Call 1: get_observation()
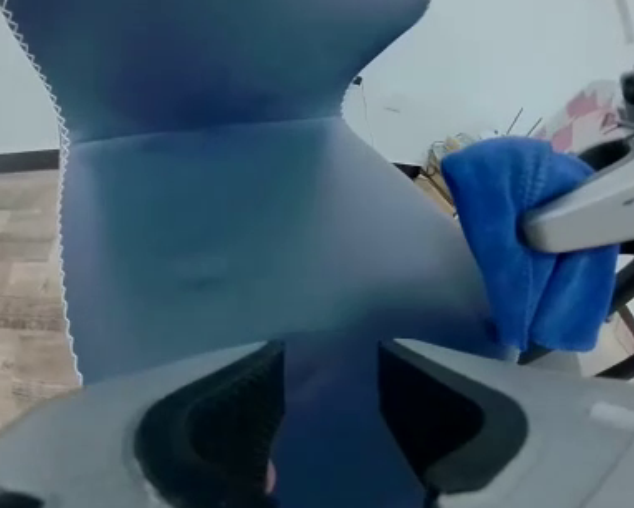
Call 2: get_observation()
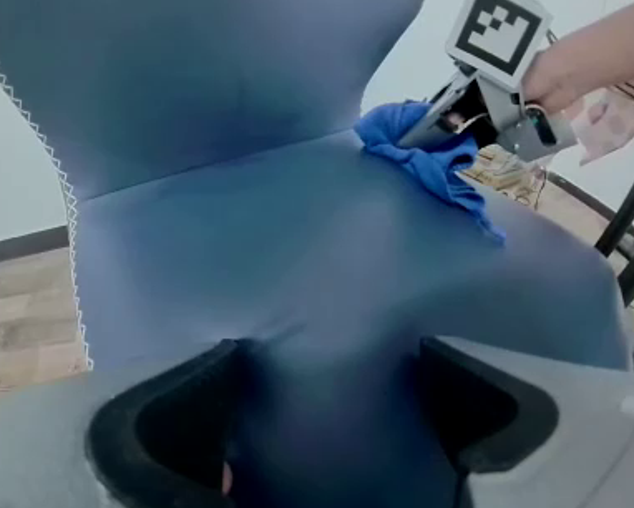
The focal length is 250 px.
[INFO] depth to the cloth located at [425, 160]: 9 inches
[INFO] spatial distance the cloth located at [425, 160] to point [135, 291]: 10 inches
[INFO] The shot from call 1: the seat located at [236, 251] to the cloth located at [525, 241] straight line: 7 inches
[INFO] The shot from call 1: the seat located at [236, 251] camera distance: 7 inches
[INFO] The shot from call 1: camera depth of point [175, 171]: 8 inches
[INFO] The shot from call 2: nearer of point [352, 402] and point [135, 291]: Point [352, 402]
